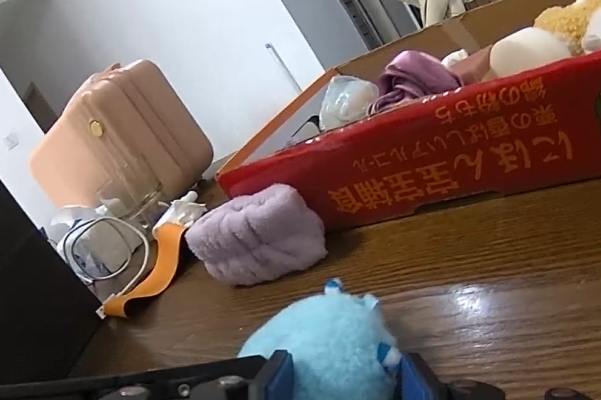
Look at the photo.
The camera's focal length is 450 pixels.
Find the depth of the pink suitcase. (in centimetres)
56.6 cm.

Which of the pink layered sponge or the box is the shorter distance from the camera?
The box.

For the pink layered sponge, is its width over 10 cm? (Y/N)
N.

